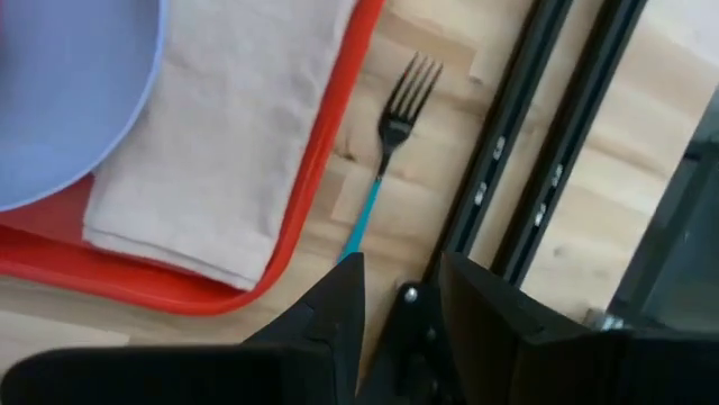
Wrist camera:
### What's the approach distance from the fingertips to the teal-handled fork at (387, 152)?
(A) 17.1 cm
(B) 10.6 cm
(A)

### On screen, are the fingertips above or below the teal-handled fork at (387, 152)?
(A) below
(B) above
(A)

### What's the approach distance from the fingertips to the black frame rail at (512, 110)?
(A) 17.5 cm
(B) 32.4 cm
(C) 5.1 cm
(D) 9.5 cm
(A)

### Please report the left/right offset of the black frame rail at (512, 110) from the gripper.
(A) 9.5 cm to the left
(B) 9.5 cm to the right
(B)

